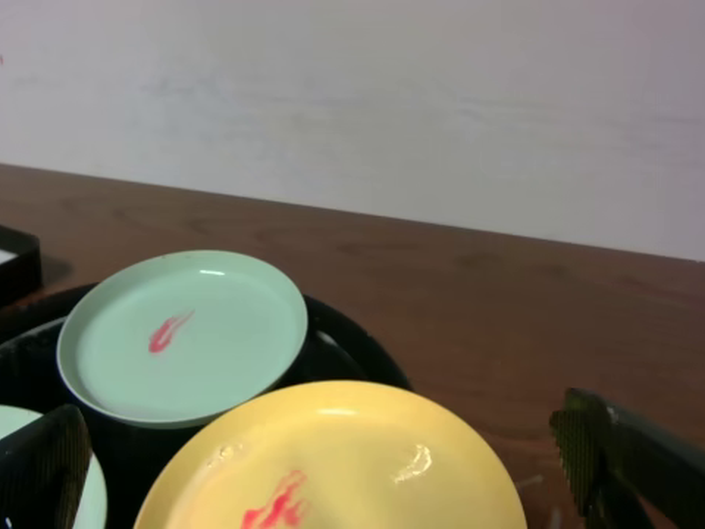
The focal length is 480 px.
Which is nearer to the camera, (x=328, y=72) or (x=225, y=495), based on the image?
(x=225, y=495)

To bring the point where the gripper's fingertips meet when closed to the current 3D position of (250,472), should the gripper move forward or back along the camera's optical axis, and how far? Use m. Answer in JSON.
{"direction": "forward", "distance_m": 0.173}

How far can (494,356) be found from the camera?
39.9cm

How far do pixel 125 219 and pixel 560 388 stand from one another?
509 mm

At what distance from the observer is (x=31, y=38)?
61.4 centimetres

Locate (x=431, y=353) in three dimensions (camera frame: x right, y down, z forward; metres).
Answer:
(0.063, 0.072, 0.396)

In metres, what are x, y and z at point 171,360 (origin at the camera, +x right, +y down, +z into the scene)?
(-0.135, 0.072, 0.343)

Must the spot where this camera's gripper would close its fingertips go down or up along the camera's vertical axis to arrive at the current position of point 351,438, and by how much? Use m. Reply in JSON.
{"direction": "down", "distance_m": 0.071}

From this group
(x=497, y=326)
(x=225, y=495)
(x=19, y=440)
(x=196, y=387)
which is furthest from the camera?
(x=497, y=326)

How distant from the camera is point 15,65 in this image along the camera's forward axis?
0.64 metres

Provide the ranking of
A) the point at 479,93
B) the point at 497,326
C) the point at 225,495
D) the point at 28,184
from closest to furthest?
the point at 225,495, the point at 497,326, the point at 479,93, the point at 28,184

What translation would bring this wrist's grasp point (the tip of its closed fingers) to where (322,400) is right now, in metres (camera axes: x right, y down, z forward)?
(-0.011, 0.053, 0.211)

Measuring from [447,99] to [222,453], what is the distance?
0.44 meters

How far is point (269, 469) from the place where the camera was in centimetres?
27.0

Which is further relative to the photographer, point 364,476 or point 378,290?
point 378,290

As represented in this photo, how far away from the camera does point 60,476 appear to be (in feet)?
0.27

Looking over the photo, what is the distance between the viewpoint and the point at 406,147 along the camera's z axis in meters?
0.58

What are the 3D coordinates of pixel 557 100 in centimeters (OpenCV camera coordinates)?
(21.8, -17.5, 52.9)

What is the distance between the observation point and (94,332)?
356 millimetres

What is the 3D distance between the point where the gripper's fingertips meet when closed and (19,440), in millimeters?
51

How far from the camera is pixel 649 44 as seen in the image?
490 mm

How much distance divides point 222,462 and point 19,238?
33.1cm

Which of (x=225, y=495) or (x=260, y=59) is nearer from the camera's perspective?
(x=225, y=495)

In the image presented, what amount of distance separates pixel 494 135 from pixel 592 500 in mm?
520

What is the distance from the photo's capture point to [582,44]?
0.50m

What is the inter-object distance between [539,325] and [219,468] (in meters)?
0.31

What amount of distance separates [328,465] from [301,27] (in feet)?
1.54
